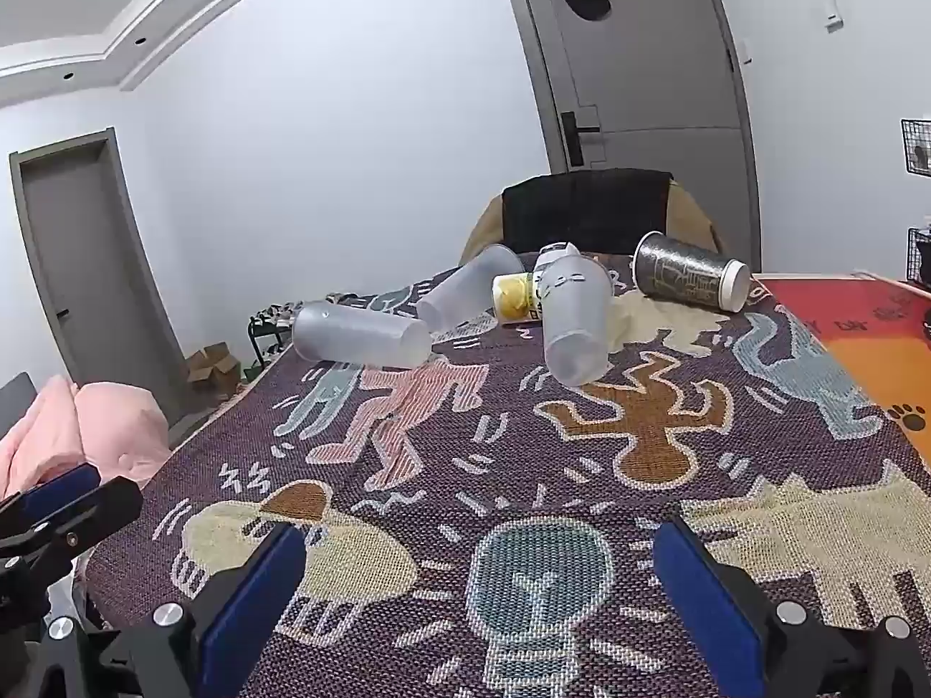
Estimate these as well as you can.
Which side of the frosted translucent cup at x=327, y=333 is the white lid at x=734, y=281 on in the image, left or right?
Right.
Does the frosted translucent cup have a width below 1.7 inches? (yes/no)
No.
